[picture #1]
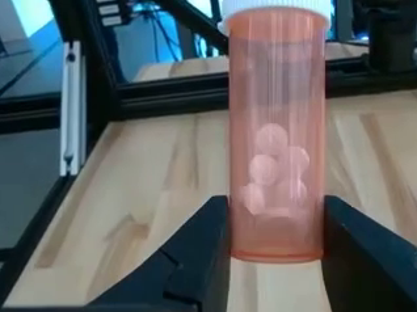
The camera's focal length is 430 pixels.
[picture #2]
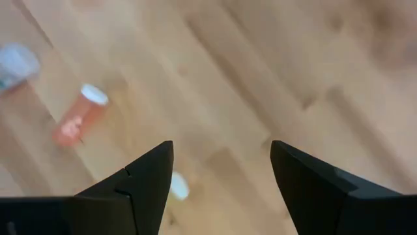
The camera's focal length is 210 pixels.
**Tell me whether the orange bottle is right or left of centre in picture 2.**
left

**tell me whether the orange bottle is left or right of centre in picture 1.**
right

